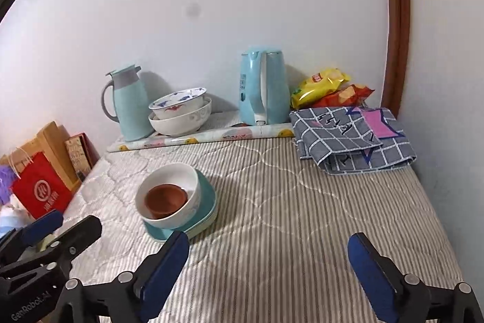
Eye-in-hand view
1. what's the real distance the blue kettle at [263, 83] to the white bowl at [181, 174]
Answer in m.
0.288
2. What's the minimum gripper opening that fits around the blue kettle at [263, 83]? Answer in m.
0.125
3. What is the distance between the camera and the white bowl at [181, 174]? Answer in m.
0.351
4. Range to the blue kettle at [263, 83]? Answer in m.
0.477
